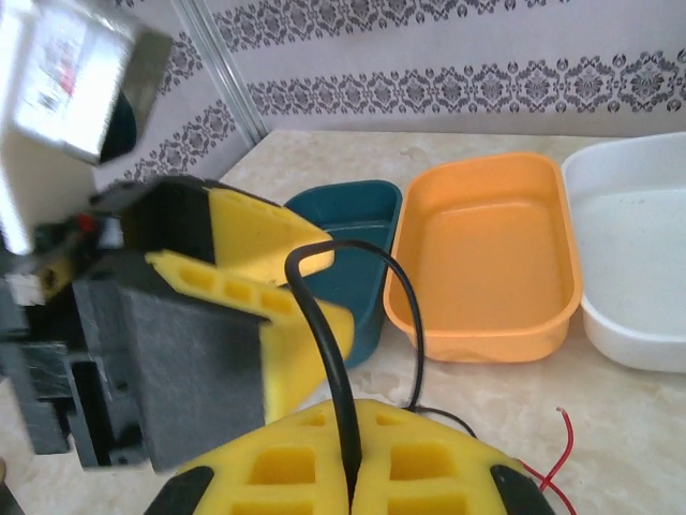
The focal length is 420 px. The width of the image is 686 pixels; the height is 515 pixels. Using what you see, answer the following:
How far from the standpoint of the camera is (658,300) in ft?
1.20

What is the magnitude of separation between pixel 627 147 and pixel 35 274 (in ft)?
1.66

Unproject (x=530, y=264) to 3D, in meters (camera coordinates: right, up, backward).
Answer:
(0.192, -0.002, -0.433)

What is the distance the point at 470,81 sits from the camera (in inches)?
23.24

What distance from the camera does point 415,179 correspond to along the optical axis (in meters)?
0.50

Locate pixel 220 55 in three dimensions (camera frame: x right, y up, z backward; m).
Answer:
(-0.235, 0.395, -0.800)

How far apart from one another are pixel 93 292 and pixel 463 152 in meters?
0.59

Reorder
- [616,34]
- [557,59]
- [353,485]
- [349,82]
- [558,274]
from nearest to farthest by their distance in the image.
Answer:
[353,485] → [558,274] → [616,34] → [557,59] → [349,82]

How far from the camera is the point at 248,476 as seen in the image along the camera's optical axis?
6.3cm

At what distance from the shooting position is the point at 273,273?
201mm

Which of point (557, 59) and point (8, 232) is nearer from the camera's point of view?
point (8, 232)

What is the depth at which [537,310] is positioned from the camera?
1.288ft

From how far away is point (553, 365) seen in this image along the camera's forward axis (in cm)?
36.0

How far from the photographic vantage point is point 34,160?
12.5 cm

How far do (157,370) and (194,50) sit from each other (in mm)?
824

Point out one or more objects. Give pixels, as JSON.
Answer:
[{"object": "black cable", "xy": [343, 406]}, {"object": "teal tray", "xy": [354, 232]}]

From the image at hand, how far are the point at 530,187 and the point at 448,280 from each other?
0.479 ft

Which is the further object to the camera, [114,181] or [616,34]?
[114,181]
